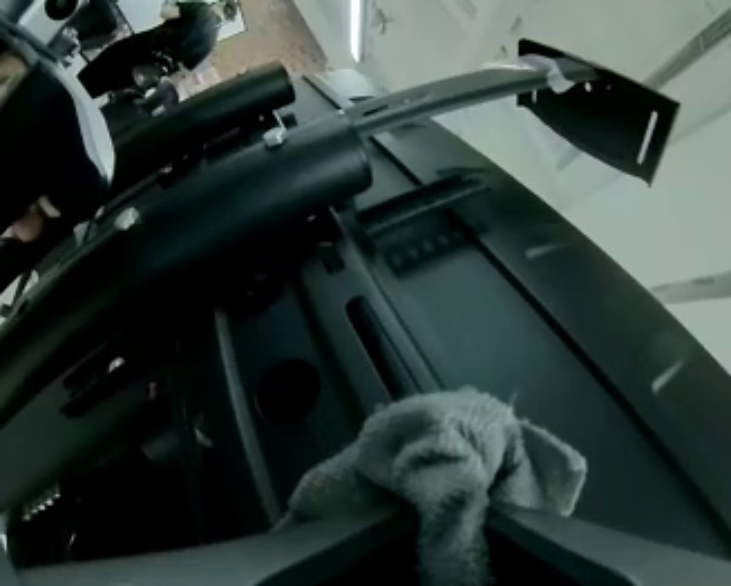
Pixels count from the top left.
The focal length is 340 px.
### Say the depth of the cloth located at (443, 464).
approximately 8.9 centimeters

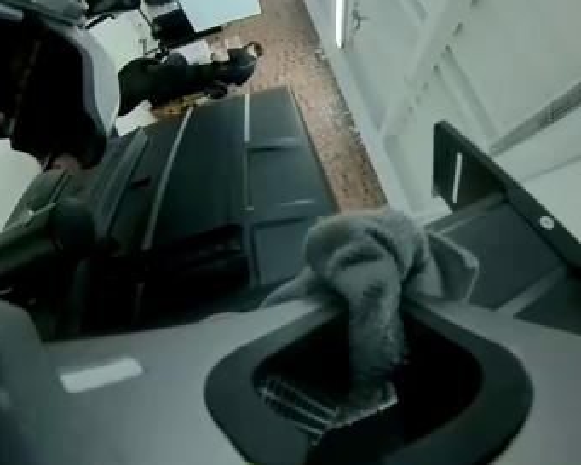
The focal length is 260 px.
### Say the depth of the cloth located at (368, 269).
approximately 9.9 centimeters

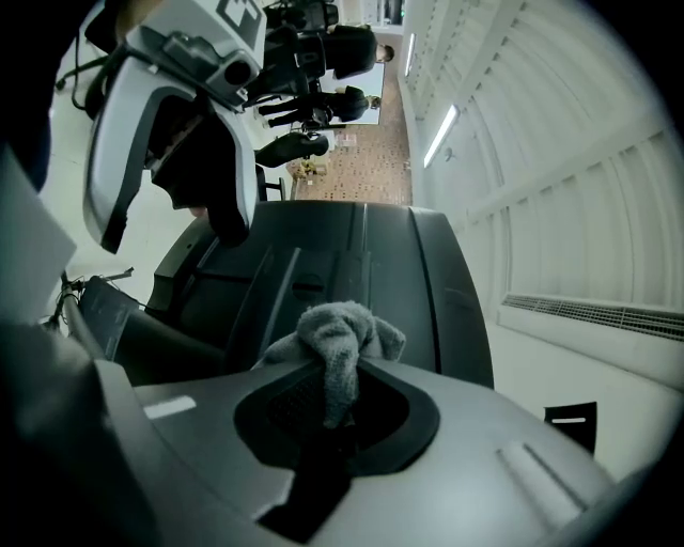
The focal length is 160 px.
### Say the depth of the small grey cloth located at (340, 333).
approximately 9.7 centimeters

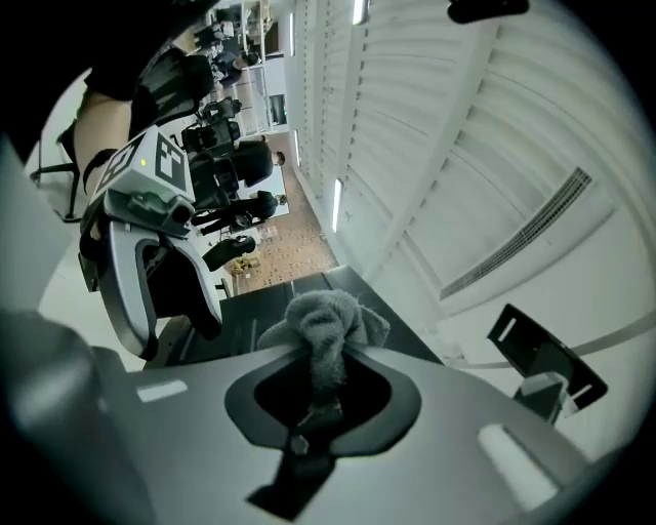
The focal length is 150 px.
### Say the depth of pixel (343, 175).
approximately 307.5 centimeters

